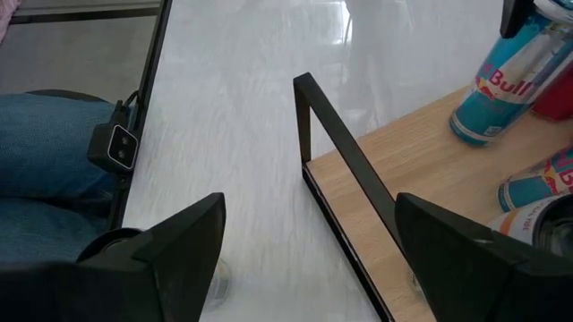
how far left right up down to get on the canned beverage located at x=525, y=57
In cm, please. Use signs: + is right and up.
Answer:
16.3, 5.2
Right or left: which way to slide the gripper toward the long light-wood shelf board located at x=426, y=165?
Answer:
right
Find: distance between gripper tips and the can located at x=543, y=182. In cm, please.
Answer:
21.7
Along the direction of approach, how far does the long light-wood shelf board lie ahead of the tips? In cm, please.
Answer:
16.9
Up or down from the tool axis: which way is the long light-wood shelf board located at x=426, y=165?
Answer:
down
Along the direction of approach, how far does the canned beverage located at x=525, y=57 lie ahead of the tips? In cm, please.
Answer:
12.6
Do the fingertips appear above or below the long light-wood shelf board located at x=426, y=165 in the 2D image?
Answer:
below
